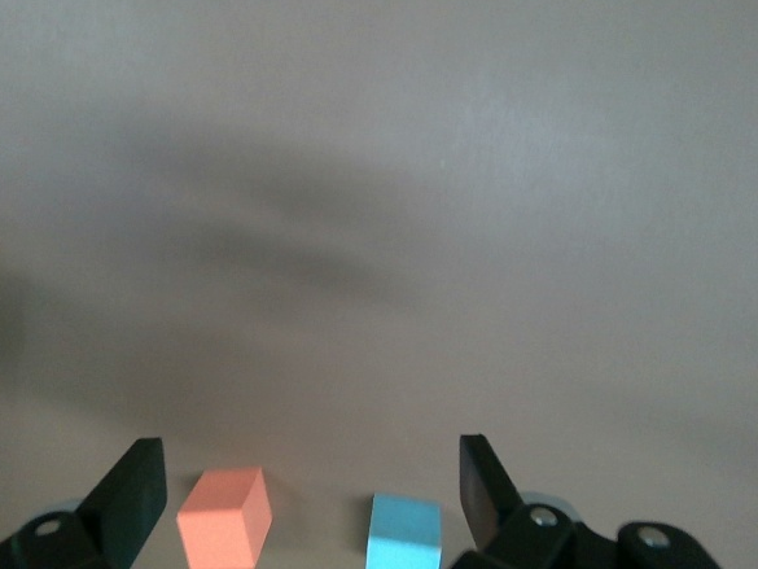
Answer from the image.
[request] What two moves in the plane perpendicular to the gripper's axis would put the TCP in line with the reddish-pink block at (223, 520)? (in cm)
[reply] left by 9.1 centimetres, then down by 19.0 centimetres
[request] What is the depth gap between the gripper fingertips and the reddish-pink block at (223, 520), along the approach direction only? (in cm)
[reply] 24.0 centimetres
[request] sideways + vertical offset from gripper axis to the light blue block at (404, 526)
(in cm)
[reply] right by 6.4 centimetres, then down by 20.1 centimetres
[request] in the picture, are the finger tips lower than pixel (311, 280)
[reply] yes
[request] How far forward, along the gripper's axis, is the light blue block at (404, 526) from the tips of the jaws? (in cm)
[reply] 24.5 centimetres
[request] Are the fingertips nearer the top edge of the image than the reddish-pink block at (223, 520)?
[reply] yes
